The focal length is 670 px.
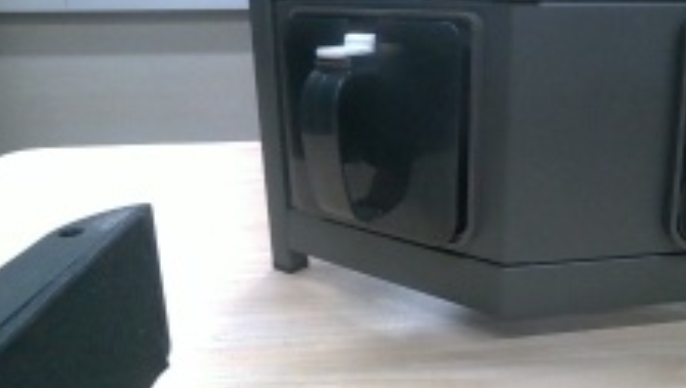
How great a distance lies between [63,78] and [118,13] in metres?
0.20

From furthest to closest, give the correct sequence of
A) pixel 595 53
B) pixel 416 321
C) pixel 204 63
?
pixel 204 63 → pixel 416 321 → pixel 595 53

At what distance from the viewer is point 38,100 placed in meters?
1.59

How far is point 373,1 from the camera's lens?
10.12 inches

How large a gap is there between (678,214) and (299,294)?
16.7cm

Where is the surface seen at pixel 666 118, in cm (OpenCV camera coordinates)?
(11.9, -2.8, 23.4)

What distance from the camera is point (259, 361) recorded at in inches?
10.12

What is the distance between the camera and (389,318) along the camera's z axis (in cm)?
28.8

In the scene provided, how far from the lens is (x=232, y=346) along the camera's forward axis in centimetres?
27.0

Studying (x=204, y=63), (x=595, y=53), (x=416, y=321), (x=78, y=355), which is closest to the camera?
(x=78, y=355)

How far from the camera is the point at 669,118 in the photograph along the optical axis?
9.20 inches

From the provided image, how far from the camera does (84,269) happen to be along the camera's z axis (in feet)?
0.27

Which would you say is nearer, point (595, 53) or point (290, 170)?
point (595, 53)

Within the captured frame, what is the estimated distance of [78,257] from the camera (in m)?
0.08

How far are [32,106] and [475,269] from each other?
1557 millimetres

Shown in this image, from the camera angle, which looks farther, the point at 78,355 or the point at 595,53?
the point at 595,53

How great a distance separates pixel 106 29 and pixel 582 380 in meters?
1.52

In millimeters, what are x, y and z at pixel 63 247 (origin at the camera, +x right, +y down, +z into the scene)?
(-34, 6, 85)

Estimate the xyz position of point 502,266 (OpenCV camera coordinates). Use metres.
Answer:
(0.059, 0.027, 0.242)

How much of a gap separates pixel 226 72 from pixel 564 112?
1.45 metres

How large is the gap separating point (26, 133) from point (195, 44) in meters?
0.44

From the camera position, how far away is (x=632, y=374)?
235 millimetres
